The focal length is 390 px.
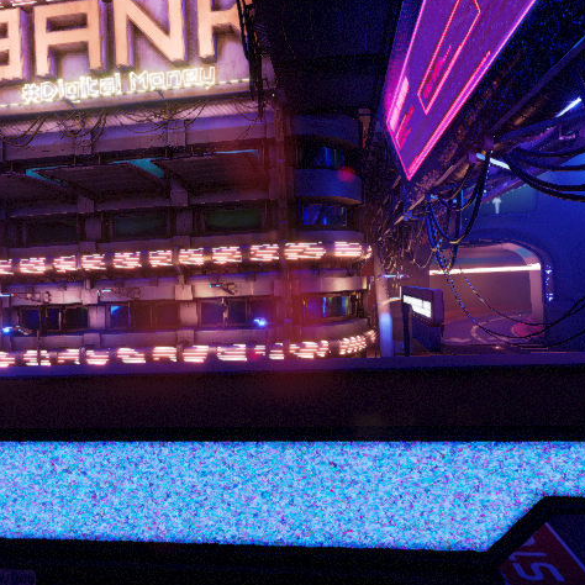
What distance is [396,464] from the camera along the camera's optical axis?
1.82 meters

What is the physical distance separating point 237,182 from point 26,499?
18.0 meters

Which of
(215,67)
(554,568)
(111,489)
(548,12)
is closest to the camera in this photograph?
(111,489)

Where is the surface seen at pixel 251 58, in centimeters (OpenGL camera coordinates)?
(-115, 651, -1072)

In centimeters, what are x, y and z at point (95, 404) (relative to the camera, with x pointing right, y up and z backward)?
(-95, -54, -194)

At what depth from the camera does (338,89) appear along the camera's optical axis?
16.5 m

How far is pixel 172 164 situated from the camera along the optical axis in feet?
52.4

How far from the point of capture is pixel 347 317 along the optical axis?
67.9 feet

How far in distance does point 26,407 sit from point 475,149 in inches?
418

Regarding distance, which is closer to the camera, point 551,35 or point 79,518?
point 79,518

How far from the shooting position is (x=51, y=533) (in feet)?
6.68

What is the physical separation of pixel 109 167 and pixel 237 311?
347 inches

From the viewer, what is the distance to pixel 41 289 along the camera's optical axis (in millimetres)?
20747

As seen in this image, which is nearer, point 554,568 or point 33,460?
point 33,460

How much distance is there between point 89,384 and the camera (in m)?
1.94

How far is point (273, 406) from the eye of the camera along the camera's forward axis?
1.83 meters

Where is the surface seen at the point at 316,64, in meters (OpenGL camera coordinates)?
(0.87, 8.28, -14.01)

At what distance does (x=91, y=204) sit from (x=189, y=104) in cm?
712

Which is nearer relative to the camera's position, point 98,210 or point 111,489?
point 111,489

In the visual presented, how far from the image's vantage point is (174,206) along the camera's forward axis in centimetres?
1966

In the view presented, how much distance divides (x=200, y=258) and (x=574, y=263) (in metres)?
36.8

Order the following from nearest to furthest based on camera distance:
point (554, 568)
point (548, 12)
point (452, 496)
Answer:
point (452, 496)
point (548, 12)
point (554, 568)

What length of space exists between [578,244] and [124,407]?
45.9 meters
